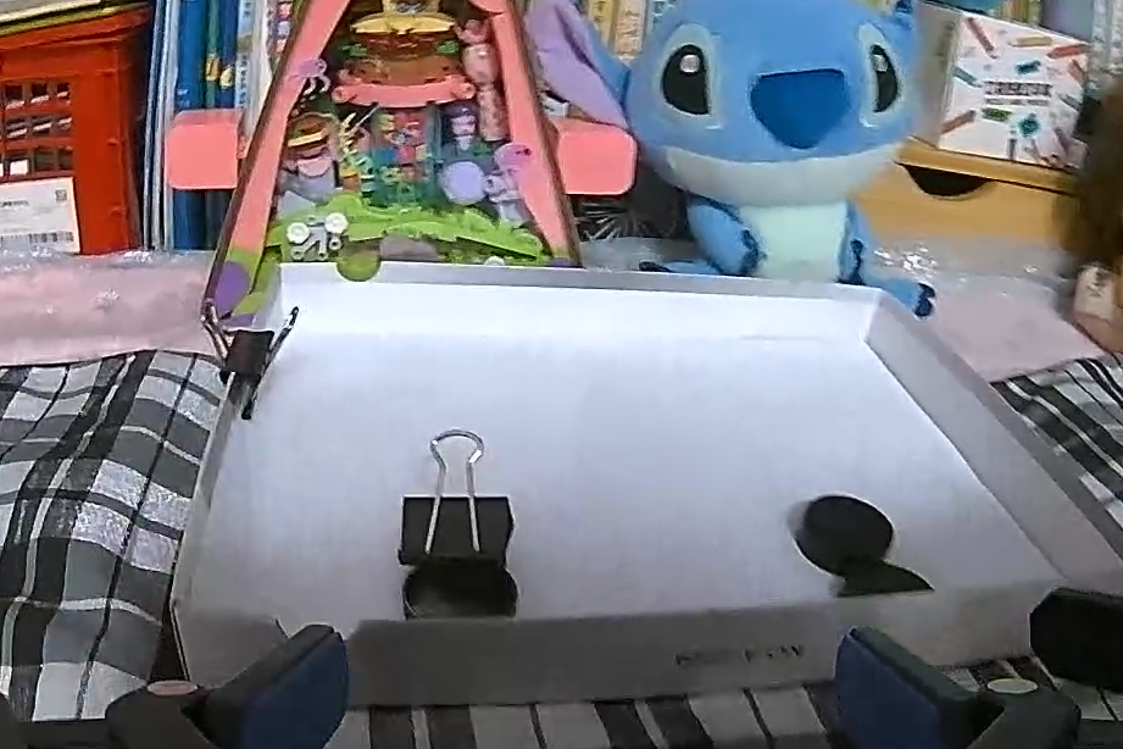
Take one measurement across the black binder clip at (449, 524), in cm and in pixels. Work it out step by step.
Real size ≈ 3.4 cm
Endpoints: (402, 528), (512, 521)
Apparent size = √((512 − 402)² + (528 − 521)²) = 110 px
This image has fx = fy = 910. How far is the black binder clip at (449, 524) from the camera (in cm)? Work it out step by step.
Depth = focal length × real size ÷ apparent size = 910 × 3.4 ÷ 110 = 28.1 cm
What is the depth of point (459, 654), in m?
0.221
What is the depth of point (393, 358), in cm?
38.0
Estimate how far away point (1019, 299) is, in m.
0.561
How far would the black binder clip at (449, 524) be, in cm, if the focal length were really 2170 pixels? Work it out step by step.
Depth = focal length × real size ÷ apparent size = 2170 × 3.4 ÷ 110 = 67.1 cm
